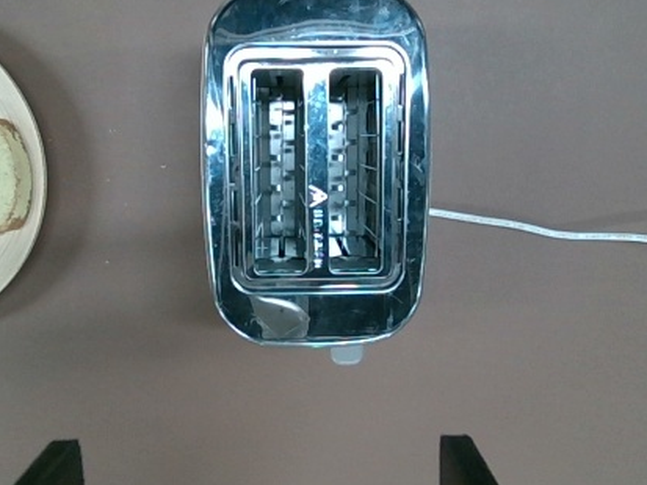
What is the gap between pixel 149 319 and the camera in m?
0.603

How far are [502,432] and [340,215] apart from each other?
0.320 meters

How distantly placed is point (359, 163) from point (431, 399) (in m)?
0.287

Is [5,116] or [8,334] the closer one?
[5,116]

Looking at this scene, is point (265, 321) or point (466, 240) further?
point (466, 240)

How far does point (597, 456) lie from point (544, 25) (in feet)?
1.472

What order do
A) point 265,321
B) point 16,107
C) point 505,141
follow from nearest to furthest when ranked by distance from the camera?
point 265,321, point 16,107, point 505,141

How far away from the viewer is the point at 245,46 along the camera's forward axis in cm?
39.1

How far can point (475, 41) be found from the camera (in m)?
0.576

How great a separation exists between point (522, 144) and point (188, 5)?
34.6cm

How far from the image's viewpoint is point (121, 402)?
2.018 ft

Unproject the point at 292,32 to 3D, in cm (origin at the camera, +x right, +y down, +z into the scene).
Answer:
(-2.1, -13.8, 39.1)

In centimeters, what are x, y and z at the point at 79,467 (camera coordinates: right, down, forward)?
(-6.2, 5.7, 15.3)

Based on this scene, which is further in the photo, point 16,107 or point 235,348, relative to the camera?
point 235,348

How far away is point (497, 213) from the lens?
60.6 cm

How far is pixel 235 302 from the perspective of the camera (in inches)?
16.67

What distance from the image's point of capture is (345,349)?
490 mm

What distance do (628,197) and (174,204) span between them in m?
0.450

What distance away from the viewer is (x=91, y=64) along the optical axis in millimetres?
559

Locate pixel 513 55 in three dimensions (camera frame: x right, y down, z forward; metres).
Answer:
(0.181, -0.179, 0.581)

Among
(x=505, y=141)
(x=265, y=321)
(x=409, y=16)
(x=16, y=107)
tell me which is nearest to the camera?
(x=409, y=16)

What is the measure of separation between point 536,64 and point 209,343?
42.1cm

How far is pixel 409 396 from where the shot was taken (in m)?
0.633
